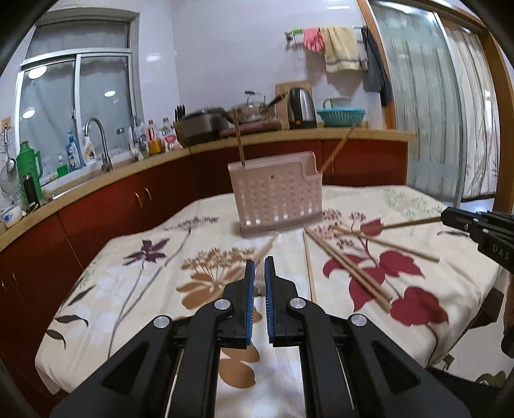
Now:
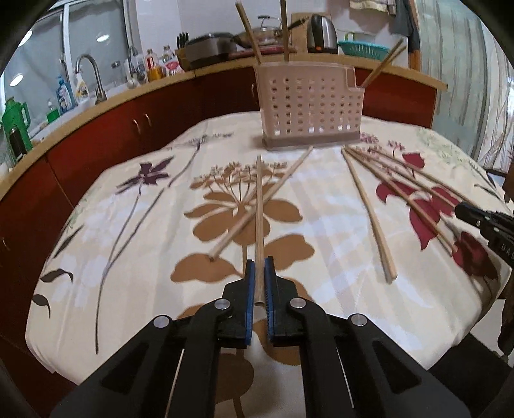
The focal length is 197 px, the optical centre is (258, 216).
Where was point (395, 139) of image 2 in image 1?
[358, 209]
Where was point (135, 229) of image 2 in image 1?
[139, 296]
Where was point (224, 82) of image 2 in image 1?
[215, 160]
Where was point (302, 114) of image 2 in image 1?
[267, 206]
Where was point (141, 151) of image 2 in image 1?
[142, 223]
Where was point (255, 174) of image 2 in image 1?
[229, 259]
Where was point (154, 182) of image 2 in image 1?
[154, 260]
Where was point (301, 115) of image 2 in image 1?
[267, 207]
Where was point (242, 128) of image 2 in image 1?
[226, 211]
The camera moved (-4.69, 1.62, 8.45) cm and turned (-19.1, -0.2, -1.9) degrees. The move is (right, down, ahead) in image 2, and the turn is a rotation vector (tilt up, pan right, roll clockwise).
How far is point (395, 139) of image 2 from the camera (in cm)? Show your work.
In image 1: (358, 209)
Lens distortion: too large to triangulate
Depth ≈ 33.3 cm
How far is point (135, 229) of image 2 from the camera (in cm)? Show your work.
In image 1: (139, 296)
Lens distortion: too large to triangulate
Depth ≈ 21.5 cm
